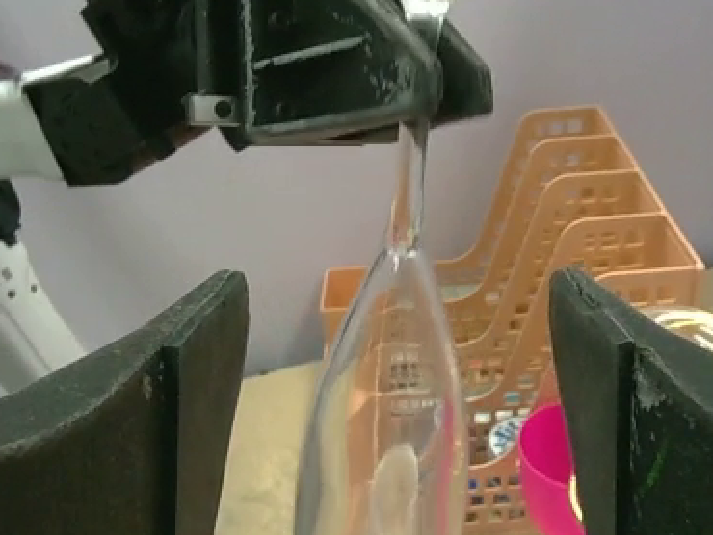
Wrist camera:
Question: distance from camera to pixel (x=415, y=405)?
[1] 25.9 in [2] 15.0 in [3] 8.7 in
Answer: 3

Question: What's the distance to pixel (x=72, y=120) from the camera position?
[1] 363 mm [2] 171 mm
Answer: 1

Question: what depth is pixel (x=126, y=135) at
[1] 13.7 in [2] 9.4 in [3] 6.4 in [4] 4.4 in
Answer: 1

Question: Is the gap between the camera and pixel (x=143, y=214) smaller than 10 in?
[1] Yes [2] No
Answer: 2

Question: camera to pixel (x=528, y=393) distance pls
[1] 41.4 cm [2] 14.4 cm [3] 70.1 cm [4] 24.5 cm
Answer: 3

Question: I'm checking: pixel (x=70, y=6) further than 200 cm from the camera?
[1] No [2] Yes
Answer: 1

